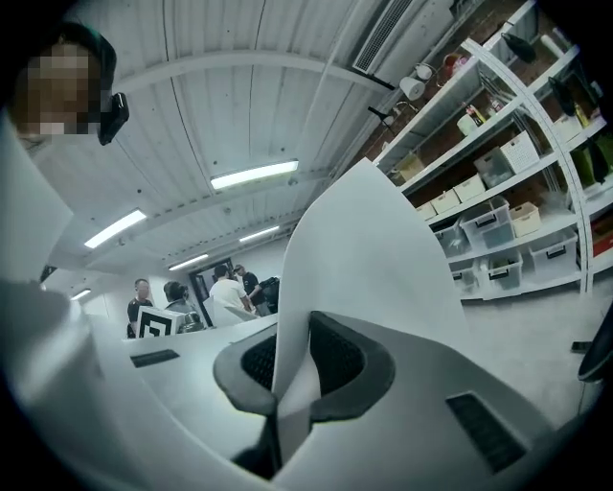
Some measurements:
What depth would a depth sensor at the camera report for point (221, 157)? I need it in m. -> 1.67 m.
Estimate the distance that separates point (174, 199) and point (293, 214). I need it in m. -> 3.44 m.
Depth of point (178, 239) from the viewer? I need it in m. -> 2.89 m.
